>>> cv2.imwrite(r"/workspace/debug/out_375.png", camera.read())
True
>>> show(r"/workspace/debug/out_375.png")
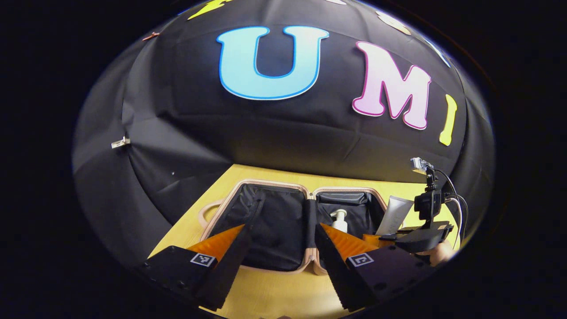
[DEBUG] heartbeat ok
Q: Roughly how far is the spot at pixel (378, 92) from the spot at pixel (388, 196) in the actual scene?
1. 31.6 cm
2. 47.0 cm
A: 2
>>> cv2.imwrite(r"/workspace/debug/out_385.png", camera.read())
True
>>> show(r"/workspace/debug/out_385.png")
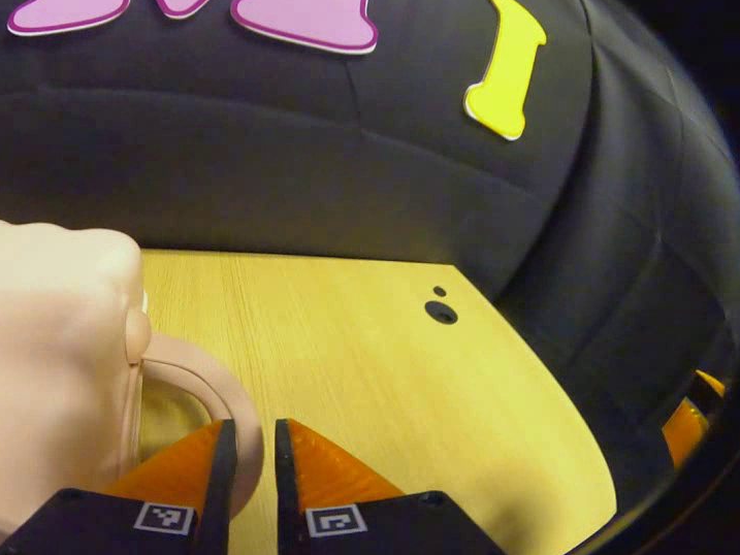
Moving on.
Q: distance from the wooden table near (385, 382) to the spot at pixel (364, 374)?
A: 2.5 cm
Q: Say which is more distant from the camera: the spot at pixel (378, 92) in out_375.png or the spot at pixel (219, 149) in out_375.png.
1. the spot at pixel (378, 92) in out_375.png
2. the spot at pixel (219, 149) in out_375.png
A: 2
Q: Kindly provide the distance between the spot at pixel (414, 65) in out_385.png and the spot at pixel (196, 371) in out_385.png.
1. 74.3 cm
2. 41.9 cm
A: 2
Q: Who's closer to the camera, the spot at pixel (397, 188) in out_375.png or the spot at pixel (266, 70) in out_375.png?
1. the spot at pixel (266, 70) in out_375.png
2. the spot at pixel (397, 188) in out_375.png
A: 1
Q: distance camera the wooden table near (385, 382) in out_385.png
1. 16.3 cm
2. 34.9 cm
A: 2
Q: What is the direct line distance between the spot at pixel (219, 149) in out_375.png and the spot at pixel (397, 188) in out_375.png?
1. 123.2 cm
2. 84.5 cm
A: 2
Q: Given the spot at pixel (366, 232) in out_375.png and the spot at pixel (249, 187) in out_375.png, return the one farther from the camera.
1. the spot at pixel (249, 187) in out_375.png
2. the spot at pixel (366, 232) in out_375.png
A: 1
